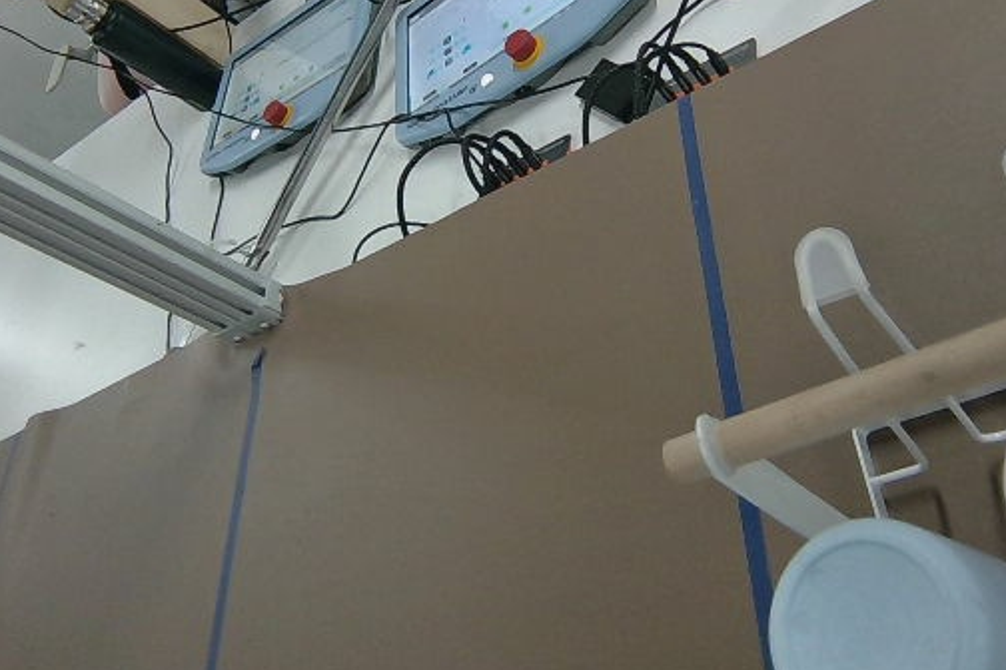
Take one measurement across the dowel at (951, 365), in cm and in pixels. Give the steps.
Physical span ≈ 1.4 cm
Edge pixels: (943, 341), (961, 393)
Span in pixels = √((961 − 943)² + (393 − 341)²) = 55 px
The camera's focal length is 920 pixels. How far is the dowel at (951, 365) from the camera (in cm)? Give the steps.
Depth = focal length × physical span ÷ span in pixels = 920 × 1.4 ÷ 55 = 23.4 cm
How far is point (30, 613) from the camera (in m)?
0.779
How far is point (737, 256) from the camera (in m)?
0.508
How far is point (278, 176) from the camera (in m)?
1.107
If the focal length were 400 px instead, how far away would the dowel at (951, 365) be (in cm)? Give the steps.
Depth = focal length × physical span ÷ span in pixels = 400 × 1.4 ÷ 55 = 10.2 cm
